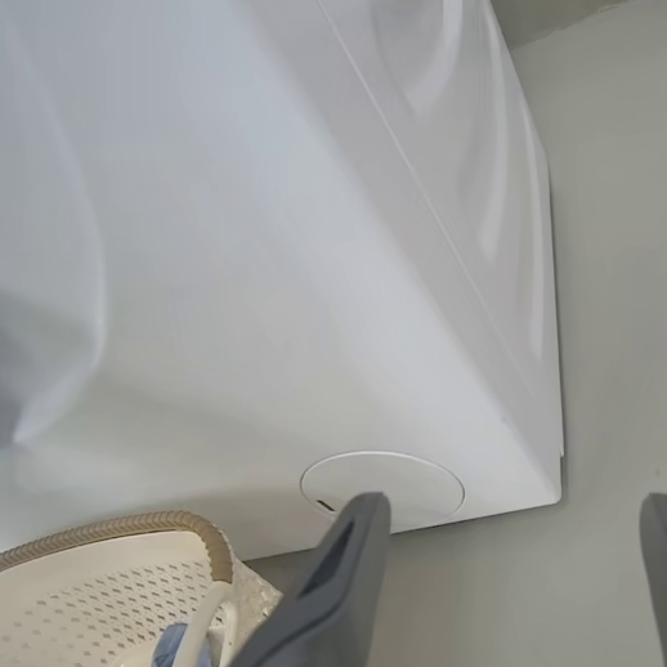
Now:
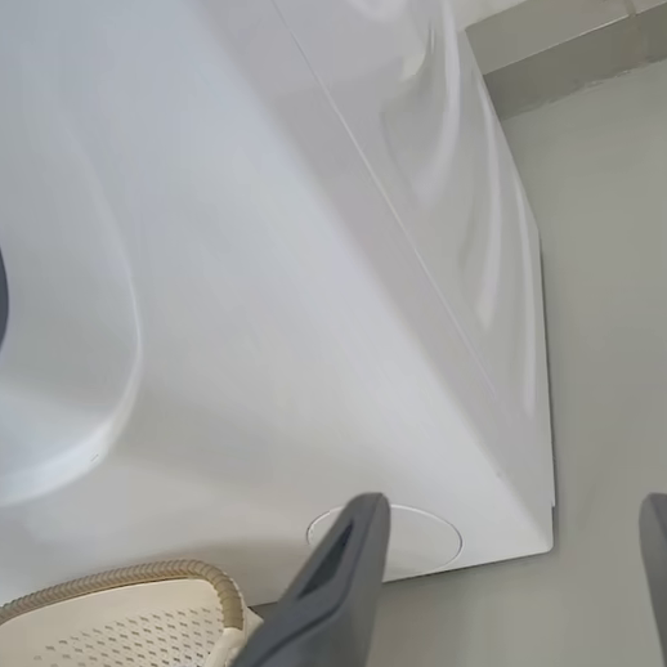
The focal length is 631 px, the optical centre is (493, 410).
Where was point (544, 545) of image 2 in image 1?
[552, 496]
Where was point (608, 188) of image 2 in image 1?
[622, 121]
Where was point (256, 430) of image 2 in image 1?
[239, 373]
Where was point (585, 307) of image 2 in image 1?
[597, 247]
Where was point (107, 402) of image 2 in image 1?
[77, 343]
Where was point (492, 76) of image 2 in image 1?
out of view
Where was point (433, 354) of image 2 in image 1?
[429, 286]
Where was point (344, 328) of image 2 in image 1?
[328, 256]
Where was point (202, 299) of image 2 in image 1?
[167, 221]
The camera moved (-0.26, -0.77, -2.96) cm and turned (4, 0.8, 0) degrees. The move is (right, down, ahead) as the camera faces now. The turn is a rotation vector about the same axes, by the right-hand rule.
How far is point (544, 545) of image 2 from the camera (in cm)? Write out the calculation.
Match in image 1: (552, 496)
Lens distortion: small
Corrected for the turn = (552, 496) rotated by (-4, -0.8, 0) degrees = (544, 541)
Disparity in y = 541 − 545 = -4 px, too small to triangulate
Depth ≈ 45.8 cm
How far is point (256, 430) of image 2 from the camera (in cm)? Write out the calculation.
Match in image 1: (239, 373)
Lens distortion: small
Corrected for the turn = (239, 373) rotated by (-4, -0.8, 0) degrees = (229, 417)
Disparity in x = 229 − 256 = -27 px
Pixels from centre = 229 − 493 = -264 px
Depth = (focal length × move right − pixels from centre × move ahead) / disparity = (631 × (-0.26) − (-264) × (-2.96)) / (-27) = (-164.06 − 781.44) / (-27) = -945.5 / (-27) = 35.0 cm
